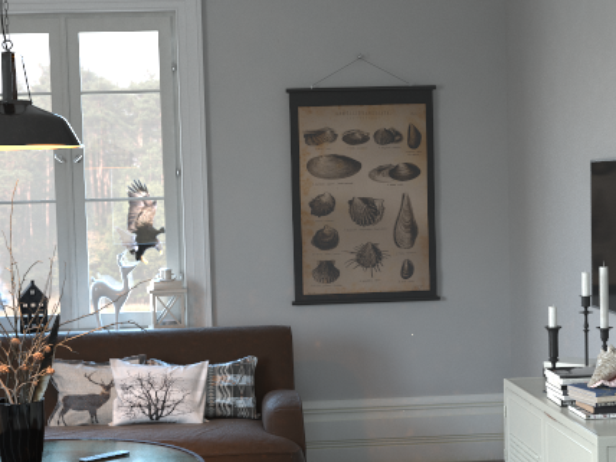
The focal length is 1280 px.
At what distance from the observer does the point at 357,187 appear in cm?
672

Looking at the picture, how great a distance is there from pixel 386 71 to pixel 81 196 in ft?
5.68

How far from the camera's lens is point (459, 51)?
6785mm

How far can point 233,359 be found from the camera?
6.11 m

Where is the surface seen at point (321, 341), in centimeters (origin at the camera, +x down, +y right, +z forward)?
(59, 7, 677)

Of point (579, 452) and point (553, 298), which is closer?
point (579, 452)

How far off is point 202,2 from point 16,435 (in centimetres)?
292

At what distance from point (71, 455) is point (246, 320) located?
1.97m

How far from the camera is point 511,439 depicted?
15.4ft

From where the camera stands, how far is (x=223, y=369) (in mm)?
5948

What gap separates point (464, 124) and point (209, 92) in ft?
4.45

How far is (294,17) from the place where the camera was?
22.0 ft

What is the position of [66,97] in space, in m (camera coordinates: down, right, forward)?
(-0.69, -1.25, 6.66)

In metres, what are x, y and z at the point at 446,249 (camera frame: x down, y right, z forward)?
(0.10, 0.74, 6.81)

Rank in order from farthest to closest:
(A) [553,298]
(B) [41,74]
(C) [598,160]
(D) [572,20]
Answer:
(B) [41,74] → (A) [553,298] → (D) [572,20] → (C) [598,160]

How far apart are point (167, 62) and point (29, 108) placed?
230 cm

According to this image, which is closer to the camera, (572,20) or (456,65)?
(572,20)

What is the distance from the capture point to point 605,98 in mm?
5149

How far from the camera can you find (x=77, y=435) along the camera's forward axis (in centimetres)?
555

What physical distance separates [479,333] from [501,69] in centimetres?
141

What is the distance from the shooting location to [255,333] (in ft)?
20.2

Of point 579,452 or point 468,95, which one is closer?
point 579,452

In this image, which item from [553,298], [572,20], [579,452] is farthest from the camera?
[553,298]
